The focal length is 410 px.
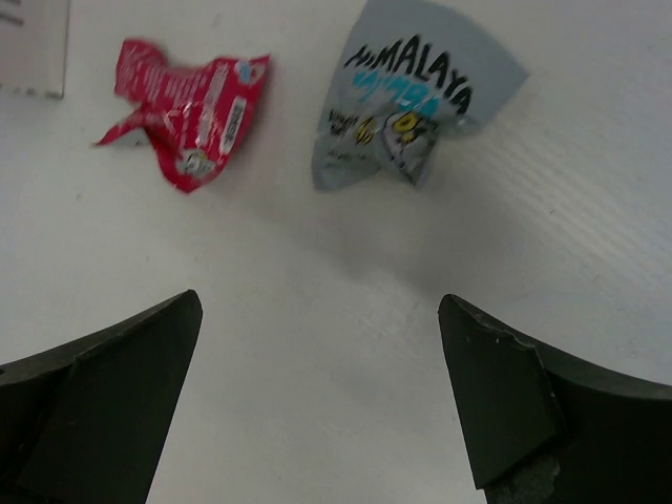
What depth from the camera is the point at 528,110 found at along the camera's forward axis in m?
0.190

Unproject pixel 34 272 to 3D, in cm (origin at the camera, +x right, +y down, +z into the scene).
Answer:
(-22.5, 1.1, 30.3)

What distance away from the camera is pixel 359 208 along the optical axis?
222mm

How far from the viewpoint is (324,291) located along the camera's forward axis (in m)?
0.237

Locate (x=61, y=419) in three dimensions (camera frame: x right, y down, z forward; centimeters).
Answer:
(-5.1, 3.0, 7.5)

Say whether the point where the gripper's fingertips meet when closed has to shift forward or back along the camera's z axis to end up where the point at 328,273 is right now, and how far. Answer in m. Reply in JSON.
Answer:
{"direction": "forward", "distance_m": 0.085}

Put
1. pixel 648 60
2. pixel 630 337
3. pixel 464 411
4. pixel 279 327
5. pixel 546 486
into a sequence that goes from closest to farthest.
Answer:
1. pixel 546 486
2. pixel 464 411
3. pixel 648 60
4. pixel 630 337
5. pixel 279 327

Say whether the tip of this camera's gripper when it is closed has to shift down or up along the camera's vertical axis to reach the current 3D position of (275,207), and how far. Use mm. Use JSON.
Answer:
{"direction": "up", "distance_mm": 46}

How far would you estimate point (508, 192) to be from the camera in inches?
7.84

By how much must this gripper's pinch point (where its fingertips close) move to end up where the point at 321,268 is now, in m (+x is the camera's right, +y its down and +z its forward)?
(-0.002, -0.011, 0.085)

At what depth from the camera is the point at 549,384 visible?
0.076 m

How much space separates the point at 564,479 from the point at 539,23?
7.45 inches

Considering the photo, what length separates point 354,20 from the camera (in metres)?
0.206

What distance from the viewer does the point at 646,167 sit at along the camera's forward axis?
18.1 cm

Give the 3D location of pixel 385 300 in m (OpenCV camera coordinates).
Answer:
(0.027, 0.023, 0.227)

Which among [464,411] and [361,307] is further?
[361,307]

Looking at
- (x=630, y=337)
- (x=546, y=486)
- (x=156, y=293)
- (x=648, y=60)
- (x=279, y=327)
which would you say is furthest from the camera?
(x=156, y=293)

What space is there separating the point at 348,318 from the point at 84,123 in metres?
0.212

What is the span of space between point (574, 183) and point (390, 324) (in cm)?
11.5

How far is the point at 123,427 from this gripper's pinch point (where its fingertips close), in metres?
0.073

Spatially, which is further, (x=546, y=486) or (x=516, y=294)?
(x=516, y=294)

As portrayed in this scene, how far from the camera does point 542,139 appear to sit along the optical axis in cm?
19.1

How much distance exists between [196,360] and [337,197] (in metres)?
0.146

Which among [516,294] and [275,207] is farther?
[275,207]

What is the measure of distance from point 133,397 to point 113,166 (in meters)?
0.210

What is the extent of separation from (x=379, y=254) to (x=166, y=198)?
139 mm

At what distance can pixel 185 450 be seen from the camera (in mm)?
290
